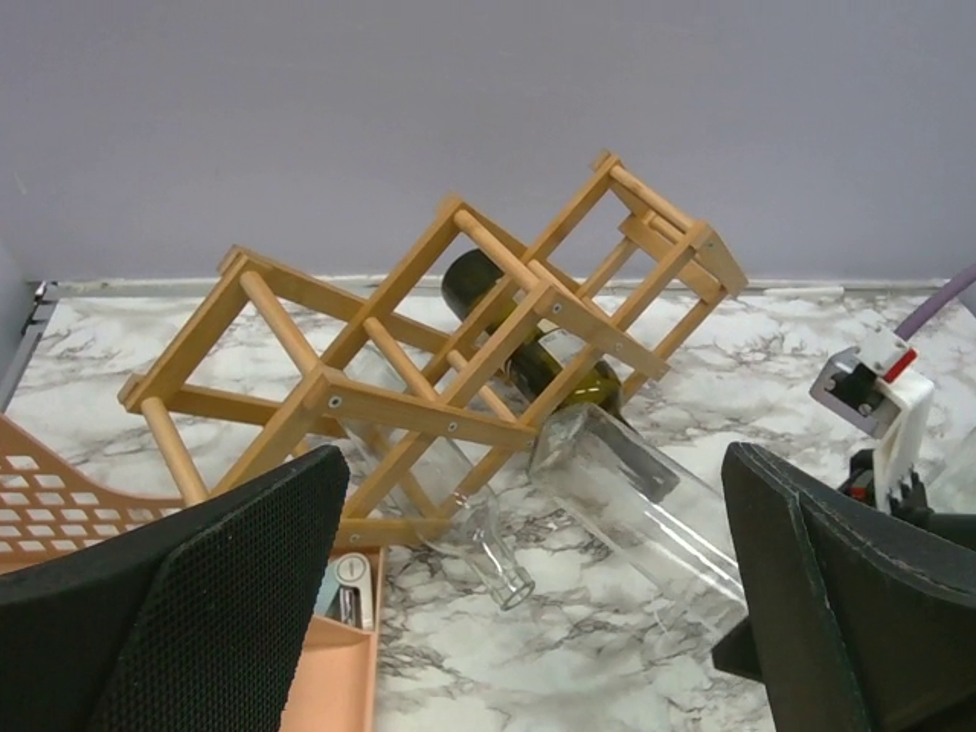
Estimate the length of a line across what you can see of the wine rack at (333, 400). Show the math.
Physical size ≈ 39.6 cm
Opposite edges: (183, 495), (638, 179)
Size in the image = √((638 − 183)² + (495 − 179)²) = 554 px
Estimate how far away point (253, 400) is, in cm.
48.4
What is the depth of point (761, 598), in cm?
12.3
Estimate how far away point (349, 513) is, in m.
0.442
